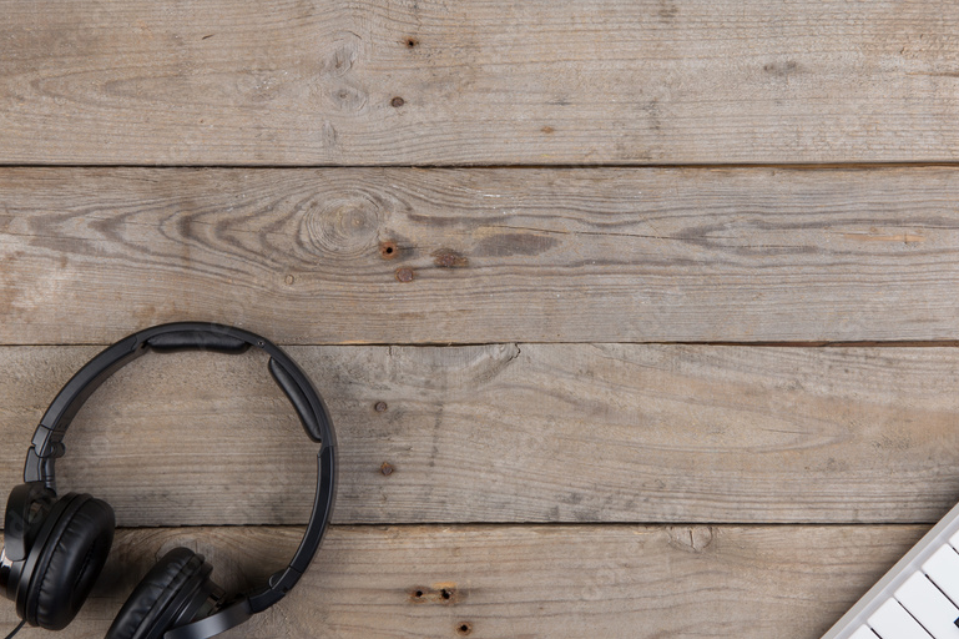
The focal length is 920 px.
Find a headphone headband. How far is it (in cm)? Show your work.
Location: (221, 345)
Endpoints: (109, 347), (311, 559)
Size in pixels = √((311 - 109)² + (559 - 347)²) = 293 px
Real size ≈ 14.8 cm
Distance = focal length · real size / size in pixels = 920 · 14.8 / 293 = 46.5 cm
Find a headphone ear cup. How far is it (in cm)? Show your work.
Location: (66, 560)
Endpoints: (38, 625), (95, 498)
Size in pixels = √((95 - 38)² + (625 - 498)²) = 139 px
Real size ≈ 6.8 cm
Distance = focal length · real size / size in pixels = 920 · 6.8 / 139 = 45.0 cm
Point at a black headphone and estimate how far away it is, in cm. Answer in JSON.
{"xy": [86, 522], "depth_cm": 45.2}
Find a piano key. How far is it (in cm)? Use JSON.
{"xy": [952, 635], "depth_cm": 49.6}
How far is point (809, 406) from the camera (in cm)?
51.9
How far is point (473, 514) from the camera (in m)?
0.517
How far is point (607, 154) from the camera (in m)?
0.516
